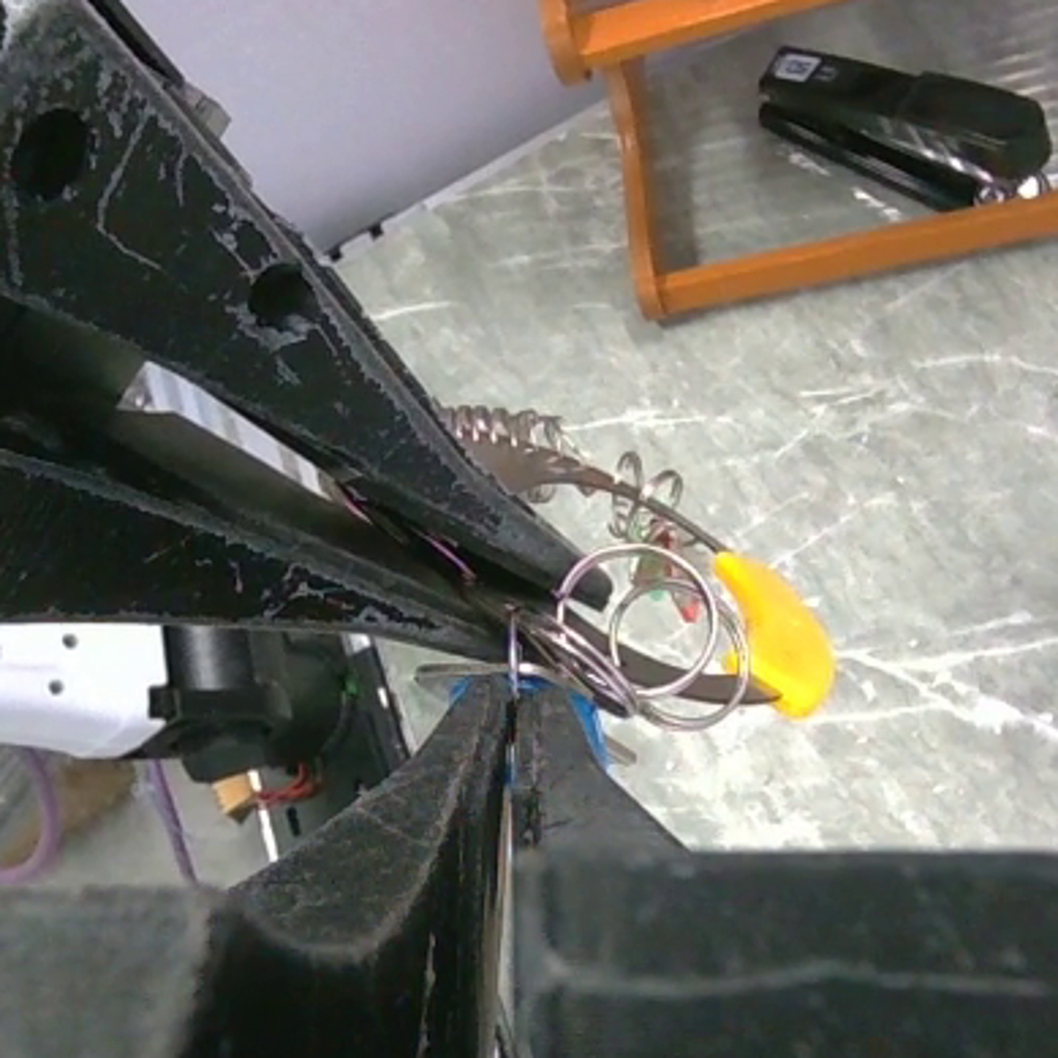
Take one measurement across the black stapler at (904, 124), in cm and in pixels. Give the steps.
Real size ≈ 5.4 cm
Edge pixels: (893, 183), (915, 73)
Size in the image = √((915 - 893)² + (183 - 73)²) = 112 px
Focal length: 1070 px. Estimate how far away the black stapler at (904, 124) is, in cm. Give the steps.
Depth = focal length × real size / size in the image = 1070 × 5.4 / 112 = 51.6 cm
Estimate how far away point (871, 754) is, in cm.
48.2
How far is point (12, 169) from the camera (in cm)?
7.5
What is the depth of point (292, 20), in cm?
54.1
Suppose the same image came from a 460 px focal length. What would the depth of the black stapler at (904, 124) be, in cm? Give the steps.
Depth = focal length × real size / size in the image = 460 × 5.4 / 112 = 22.2 cm
